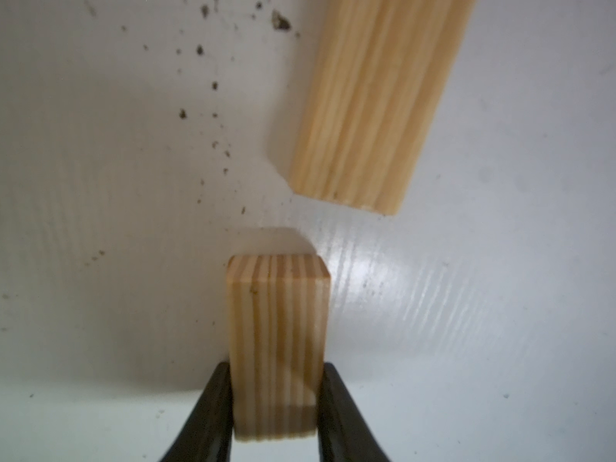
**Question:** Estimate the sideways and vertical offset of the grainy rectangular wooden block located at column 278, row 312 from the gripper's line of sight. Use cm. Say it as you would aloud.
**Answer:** Right zero centimetres, then up four centimetres.

